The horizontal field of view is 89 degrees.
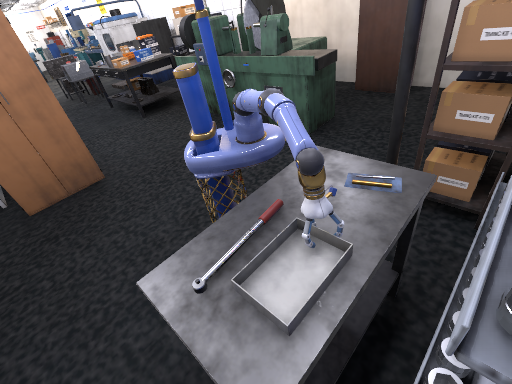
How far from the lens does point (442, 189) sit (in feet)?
5.873

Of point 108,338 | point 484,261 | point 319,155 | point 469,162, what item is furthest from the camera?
point 469,162

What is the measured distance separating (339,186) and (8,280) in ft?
8.560

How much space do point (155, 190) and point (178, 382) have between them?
1877mm

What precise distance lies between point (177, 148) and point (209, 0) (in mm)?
4114

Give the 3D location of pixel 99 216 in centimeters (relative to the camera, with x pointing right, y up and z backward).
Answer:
(-152.6, -23.9, -256.4)

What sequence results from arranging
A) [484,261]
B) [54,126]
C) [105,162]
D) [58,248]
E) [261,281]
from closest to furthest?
[484,261] < [261,281] < [58,248] < [54,126] < [105,162]

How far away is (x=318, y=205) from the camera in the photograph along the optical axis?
0.731 metres

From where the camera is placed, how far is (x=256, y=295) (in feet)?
2.370

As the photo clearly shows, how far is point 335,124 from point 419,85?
63.98 inches

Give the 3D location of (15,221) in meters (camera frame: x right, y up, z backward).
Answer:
(-2.515, -0.308, -2.750)

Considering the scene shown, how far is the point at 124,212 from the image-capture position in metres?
2.547

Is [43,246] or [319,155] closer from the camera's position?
[319,155]

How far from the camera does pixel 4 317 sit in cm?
179.9

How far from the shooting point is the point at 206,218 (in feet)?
7.445

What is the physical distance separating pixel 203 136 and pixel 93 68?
211.72 inches

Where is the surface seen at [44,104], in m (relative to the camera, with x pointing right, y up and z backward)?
(-2.059, 0.852, -2.560)

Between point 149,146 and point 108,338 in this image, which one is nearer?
point 108,338

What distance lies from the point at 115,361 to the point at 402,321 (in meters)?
1.549

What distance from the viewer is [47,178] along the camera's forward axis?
9.083 feet

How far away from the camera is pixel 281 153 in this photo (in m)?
2.942

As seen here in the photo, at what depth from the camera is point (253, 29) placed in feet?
11.547

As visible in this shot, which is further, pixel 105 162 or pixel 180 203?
pixel 105 162
